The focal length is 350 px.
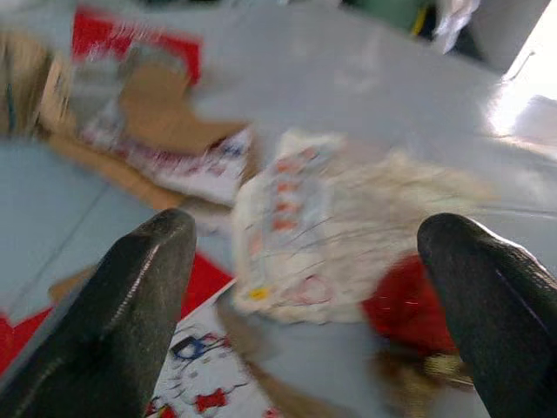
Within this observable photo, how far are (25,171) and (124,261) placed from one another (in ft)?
0.596

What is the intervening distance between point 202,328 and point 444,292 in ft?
0.319

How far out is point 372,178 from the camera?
21.5cm

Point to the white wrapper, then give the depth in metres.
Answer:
[339, 222], 0.193 metres

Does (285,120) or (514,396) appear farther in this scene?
(285,120)

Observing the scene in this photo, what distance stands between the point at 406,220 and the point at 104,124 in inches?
7.73

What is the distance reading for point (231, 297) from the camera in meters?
0.159

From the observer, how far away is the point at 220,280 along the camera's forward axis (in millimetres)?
165

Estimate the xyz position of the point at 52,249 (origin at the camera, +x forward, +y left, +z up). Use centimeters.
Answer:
(16.8, 10.7, -2.3)

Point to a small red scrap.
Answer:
(405,305)

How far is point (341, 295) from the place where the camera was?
0.167m

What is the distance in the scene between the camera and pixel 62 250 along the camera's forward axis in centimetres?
16.8

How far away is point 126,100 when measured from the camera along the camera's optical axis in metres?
0.250

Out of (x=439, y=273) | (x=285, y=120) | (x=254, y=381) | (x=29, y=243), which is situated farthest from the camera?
(x=285, y=120)

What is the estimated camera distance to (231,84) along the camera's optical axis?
0.340 metres

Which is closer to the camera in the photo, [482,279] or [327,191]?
[482,279]

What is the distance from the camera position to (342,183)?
208mm

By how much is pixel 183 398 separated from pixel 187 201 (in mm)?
103

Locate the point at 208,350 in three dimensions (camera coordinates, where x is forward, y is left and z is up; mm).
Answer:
(139, 27, -58)
